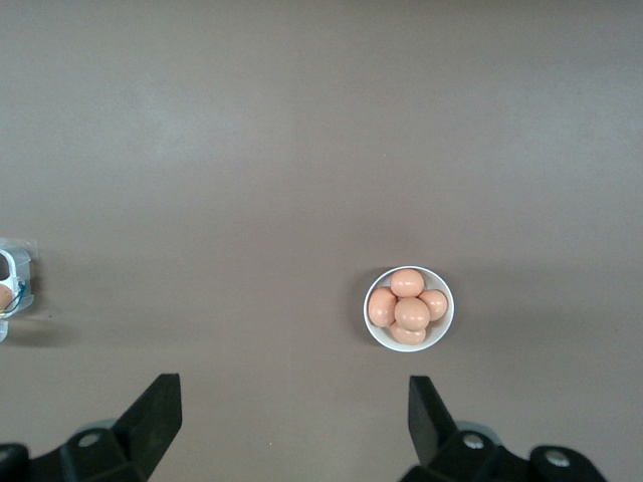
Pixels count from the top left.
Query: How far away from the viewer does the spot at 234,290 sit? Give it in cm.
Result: About 56.5cm.
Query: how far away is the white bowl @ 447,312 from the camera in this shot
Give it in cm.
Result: Roughly 51.6cm.
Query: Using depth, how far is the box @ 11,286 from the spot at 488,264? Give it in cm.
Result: I get 67.0cm.
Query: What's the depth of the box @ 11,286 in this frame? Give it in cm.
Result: Around 53.9cm.
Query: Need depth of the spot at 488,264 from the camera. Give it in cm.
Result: 54.6cm or so.
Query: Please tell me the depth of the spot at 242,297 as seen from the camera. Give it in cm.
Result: Maybe 56.6cm.
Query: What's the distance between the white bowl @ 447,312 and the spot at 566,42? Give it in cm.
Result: Around 38.1cm.
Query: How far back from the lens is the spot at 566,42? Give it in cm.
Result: About 49.6cm from the camera.
